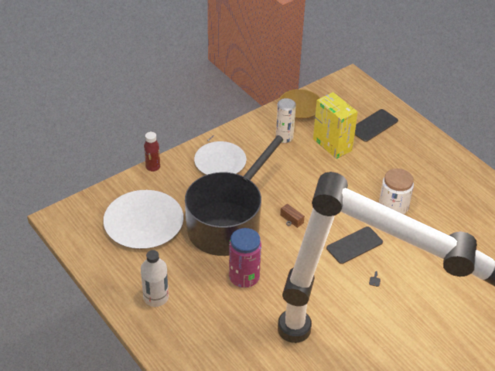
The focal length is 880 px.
Which of these two is further from the camera: the jar seen at [244, 257], the plate seen at [220, 158]?
A. the jar B. the plate
B
Range to the surface at [435, 262]?
A. 0.55 metres B. 1.13 metres C. 4.73 metres D. 2.31 metres
D
Estimate the camera's range to the phone seen at [354, 245].
A. 0.86 metres B. 1.42 metres C. 2.33 metres
C
Depth-wise, how much farther is the surface at [106, 250] than the surface at [298, 261]?
A. 0.53 metres B. 0.37 metres
B
What's the distance from my viewpoint to the block seen at [292, 215]?
A. 0.29 metres B. 0.59 metres C. 2.38 metres D. 1.18 metres
C
